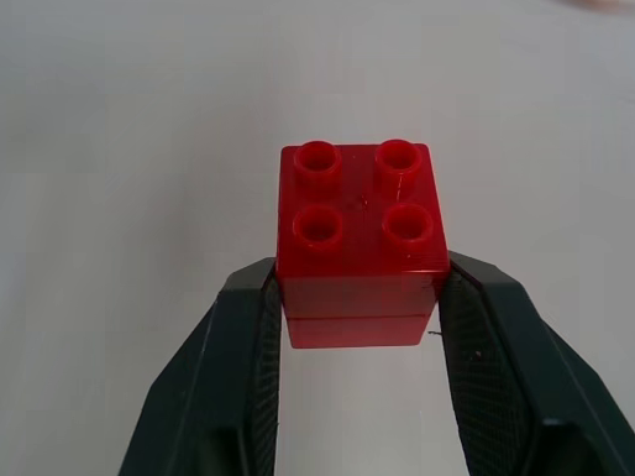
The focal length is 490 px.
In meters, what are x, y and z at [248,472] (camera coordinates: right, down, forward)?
(-0.009, 0.030, 0.062)

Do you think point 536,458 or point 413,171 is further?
point 413,171

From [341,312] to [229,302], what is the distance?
0.03 meters

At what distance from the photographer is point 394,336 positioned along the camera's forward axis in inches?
4.30

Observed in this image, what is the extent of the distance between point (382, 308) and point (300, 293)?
1.7cm

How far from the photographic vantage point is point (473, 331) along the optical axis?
0.240ft

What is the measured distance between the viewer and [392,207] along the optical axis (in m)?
0.09

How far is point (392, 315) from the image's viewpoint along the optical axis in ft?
0.33

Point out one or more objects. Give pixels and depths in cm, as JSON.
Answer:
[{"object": "red cube", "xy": [360, 244], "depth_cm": 8.8}]

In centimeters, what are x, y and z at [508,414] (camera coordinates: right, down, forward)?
(2.5, 2.3, 6.2)

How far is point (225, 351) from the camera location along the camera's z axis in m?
0.07

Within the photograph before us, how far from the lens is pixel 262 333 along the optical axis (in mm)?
71

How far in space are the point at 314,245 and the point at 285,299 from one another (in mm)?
14

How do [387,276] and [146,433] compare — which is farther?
[387,276]

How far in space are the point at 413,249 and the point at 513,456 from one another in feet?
0.12

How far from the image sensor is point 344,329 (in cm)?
10.5

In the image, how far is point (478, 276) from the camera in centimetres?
7.8
